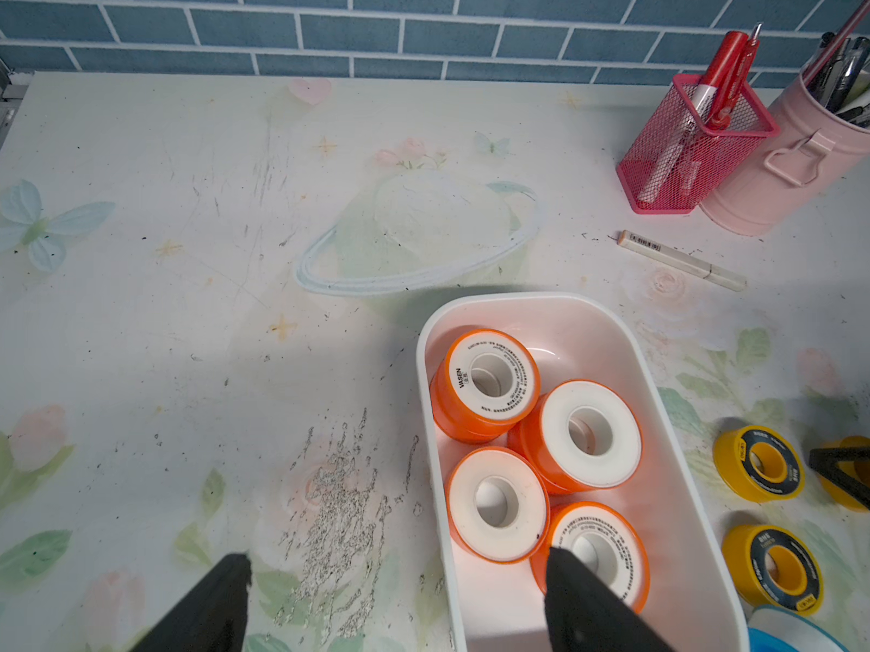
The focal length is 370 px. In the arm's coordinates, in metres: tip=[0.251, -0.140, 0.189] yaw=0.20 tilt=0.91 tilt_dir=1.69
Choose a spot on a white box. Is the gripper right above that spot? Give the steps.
White box: at (637, 364)
Where the gripper would land: (367, 538)
Offset right in the picture ≈ 0.188 m
Offset up in the picture ≈ 0.106 m
Picture right, in the arm's axes = (cos(yaw), sin(yaw)) = (cos(0.20), sin(0.20)) = (0.980, 0.199)
Picture up, in the arm's axes = (-sin(yaw), cos(yaw)) = (-0.199, 0.980)
Move = offset right × picture right + offset up × picture up = 0.188 × (0.980, 0.199) + 0.106 × (-0.199, 0.980) = (0.163, 0.141) m
New position = tip + move = (0.251, -0.140) + (0.163, 0.141) = (0.414, 0.001) m
Distance to move = √(0.163² + 0.141²) = 0.216 m
Lined up (within 0.02 m)? 0.216 ≥ 0.02, so no
